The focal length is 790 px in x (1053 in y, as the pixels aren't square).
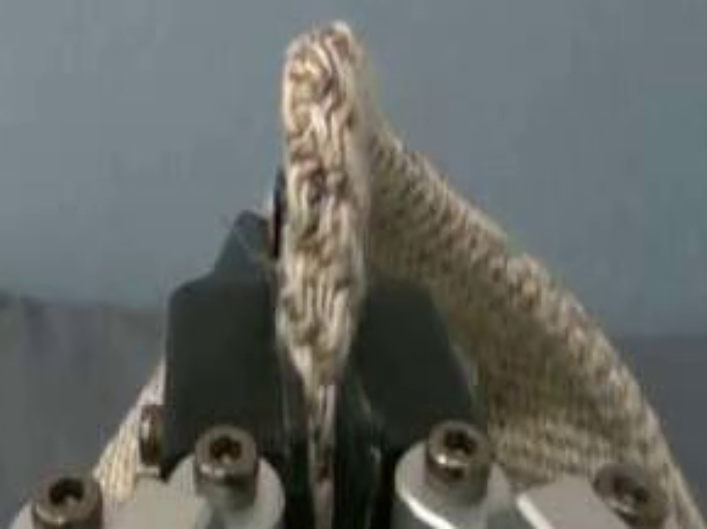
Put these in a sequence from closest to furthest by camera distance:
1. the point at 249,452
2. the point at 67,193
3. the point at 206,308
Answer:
the point at 249,452
the point at 206,308
the point at 67,193

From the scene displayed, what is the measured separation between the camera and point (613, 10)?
0.491 m

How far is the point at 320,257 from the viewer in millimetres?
113

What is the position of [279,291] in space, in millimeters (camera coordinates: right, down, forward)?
(-11, 3, 114)

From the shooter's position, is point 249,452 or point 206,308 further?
point 206,308

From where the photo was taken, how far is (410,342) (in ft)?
0.376

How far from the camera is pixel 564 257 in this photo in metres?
0.546

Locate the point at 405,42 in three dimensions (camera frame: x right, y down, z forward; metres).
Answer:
(0.030, -0.102, 0.501)

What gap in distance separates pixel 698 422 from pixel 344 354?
406 millimetres

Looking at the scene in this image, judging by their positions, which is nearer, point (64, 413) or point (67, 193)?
point (64, 413)

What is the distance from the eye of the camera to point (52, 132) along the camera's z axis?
1.743 ft

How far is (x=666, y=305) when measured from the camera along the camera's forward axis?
1.817ft

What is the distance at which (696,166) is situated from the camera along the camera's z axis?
52.2 cm

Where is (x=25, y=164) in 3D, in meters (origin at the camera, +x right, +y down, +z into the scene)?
(-0.236, -0.054, 0.541)

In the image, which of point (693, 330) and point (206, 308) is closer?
point (206, 308)

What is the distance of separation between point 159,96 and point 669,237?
331 mm

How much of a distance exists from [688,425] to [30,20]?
437 millimetres

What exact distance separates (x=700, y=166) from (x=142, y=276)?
1.202 ft

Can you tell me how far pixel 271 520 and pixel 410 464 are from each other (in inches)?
0.69

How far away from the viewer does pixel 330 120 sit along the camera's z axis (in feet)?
0.395

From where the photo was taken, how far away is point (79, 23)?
0.503 meters

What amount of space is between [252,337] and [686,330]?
1.632 ft

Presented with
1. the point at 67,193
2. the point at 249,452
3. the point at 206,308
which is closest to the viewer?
the point at 249,452
